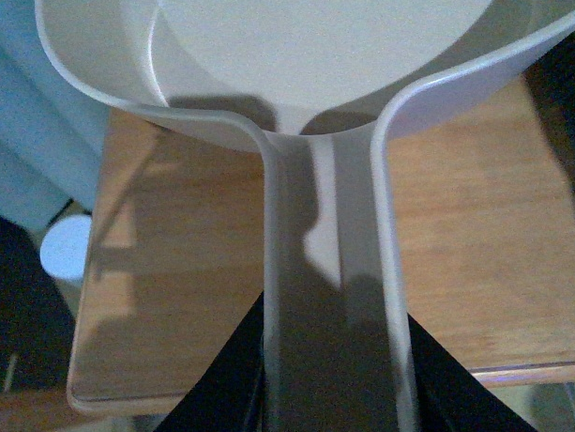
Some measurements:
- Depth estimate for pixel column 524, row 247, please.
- Roughly 23.8 cm from the viewpoint.
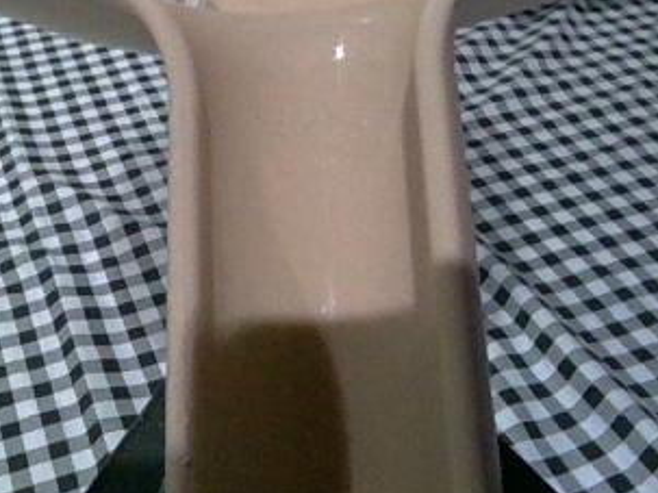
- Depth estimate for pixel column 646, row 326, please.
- Roughly 53.8 cm from the viewpoint.
